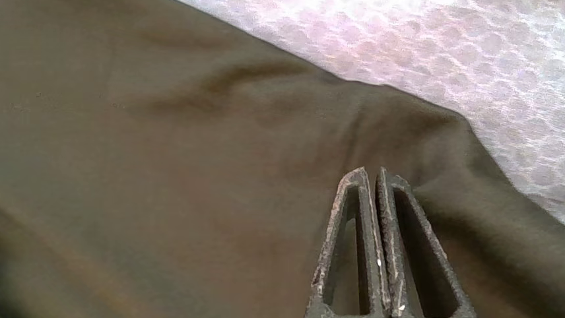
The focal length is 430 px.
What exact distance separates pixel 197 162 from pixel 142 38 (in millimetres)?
54

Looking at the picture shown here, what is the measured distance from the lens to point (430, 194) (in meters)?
0.122

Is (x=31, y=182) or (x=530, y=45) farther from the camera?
(x=31, y=182)

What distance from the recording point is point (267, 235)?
0.484ft

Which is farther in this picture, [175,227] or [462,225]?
[175,227]

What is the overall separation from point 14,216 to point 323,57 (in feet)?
0.509

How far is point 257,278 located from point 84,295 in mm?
87

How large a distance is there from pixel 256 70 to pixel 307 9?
1.11 inches

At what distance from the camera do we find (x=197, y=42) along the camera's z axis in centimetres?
16.7

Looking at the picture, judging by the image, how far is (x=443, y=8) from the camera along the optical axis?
137 mm

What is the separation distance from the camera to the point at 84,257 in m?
0.189

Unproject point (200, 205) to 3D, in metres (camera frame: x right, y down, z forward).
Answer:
(-0.030, 0.017, 0.162)

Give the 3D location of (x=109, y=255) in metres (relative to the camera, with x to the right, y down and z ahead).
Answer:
(-0.071, 0.040, 0.185)

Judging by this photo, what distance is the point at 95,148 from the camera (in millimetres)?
188

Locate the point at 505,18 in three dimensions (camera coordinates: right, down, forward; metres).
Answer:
(0.071, -0.045, 0.129)

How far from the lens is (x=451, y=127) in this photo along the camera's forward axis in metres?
0.133

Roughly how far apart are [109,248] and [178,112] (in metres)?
0.065

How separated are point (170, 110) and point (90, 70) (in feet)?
0.135

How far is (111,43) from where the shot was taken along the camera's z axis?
0.182 metres

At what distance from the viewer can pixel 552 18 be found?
0.123m

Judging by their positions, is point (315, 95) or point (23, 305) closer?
point (315, 95)
